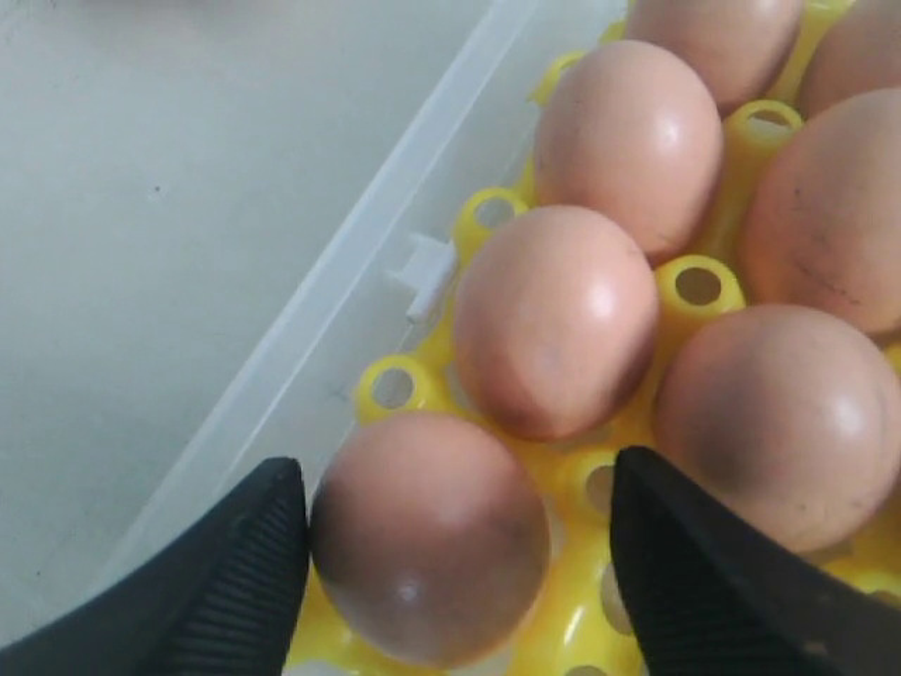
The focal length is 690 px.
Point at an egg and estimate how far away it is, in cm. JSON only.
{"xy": [430, 534], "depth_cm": 11.0}
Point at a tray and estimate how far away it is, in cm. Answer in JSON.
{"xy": [387, 387], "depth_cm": 15.7}
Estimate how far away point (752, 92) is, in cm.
17.0
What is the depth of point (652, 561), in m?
0.10
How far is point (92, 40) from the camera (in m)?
0.27
